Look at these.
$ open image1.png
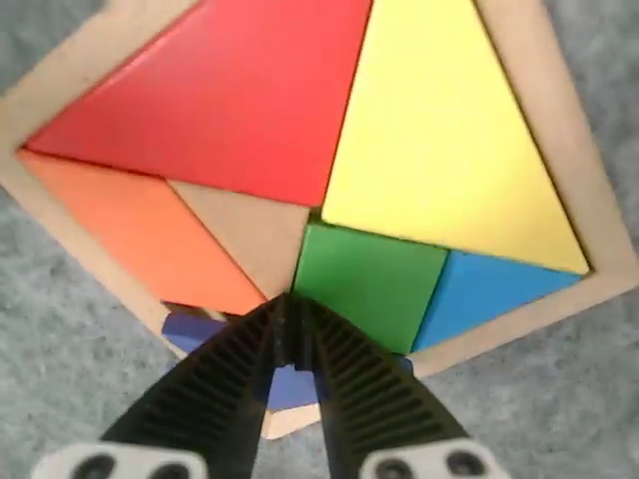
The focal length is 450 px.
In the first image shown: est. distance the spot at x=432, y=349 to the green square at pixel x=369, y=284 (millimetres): 31
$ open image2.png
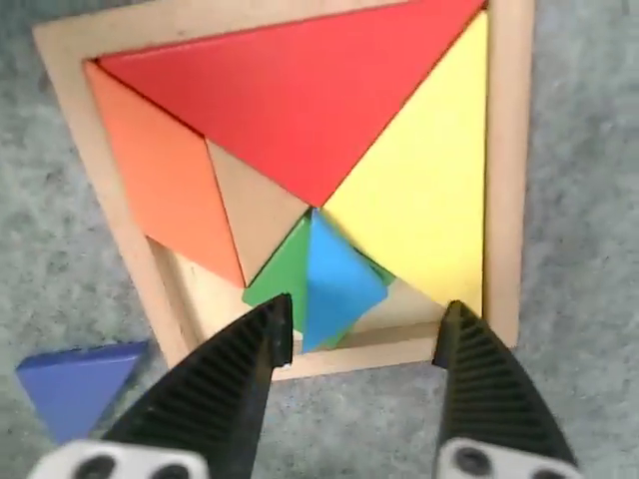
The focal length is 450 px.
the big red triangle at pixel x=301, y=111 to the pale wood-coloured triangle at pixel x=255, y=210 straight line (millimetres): 33
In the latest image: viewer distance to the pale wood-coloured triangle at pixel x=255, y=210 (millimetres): 138
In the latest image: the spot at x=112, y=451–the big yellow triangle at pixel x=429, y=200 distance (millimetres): 106
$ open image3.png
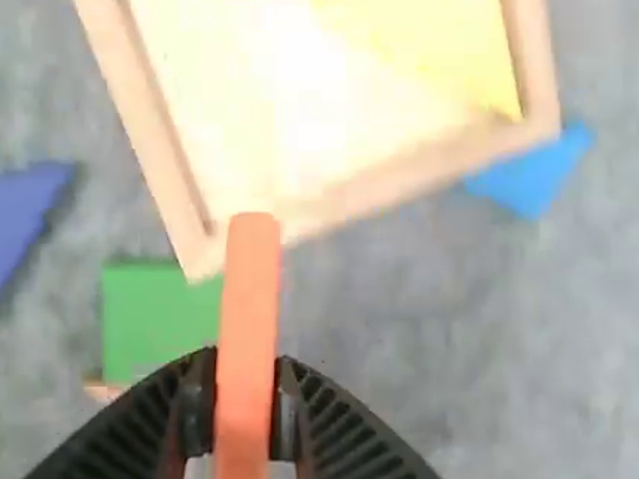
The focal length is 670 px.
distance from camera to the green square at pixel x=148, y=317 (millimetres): 197
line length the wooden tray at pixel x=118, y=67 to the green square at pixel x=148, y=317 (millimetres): 72
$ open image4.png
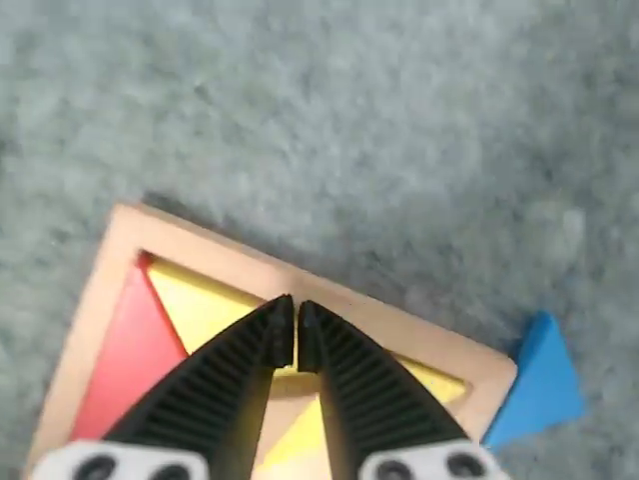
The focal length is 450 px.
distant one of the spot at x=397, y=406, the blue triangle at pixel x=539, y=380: blue triangle at pixel x=539, y=380
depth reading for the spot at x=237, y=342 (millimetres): 105
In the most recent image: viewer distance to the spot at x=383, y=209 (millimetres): 132
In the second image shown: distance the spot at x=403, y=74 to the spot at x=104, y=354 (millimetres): 138
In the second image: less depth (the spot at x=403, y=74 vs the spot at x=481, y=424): spot at x=481, y=424
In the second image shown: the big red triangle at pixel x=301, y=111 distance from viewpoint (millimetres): 126
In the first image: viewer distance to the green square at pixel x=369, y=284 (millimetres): 121
